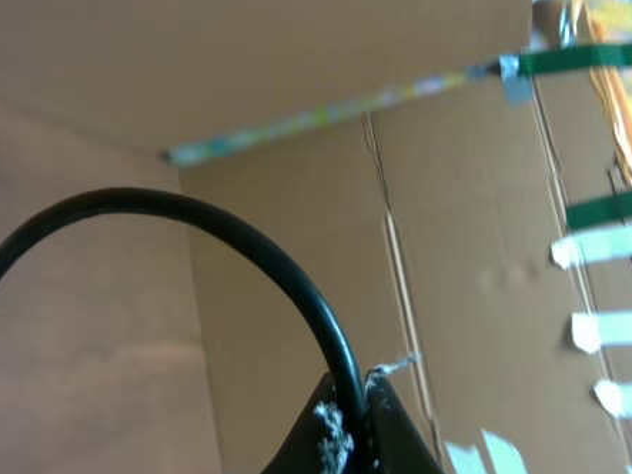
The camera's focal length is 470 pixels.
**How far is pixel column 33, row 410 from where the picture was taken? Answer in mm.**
Looks like 639 mm.

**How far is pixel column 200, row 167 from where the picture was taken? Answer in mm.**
Looks like 1042 mm.

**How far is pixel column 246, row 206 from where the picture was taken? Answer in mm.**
Looks like 995 mm.

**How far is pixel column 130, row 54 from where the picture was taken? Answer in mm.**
Looks like 639 mm.

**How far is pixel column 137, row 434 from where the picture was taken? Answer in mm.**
Looks like 785 mm.

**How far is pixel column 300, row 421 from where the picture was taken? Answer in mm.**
Looks like 72 mm.

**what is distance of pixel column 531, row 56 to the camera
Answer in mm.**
I'd say 793 mm.

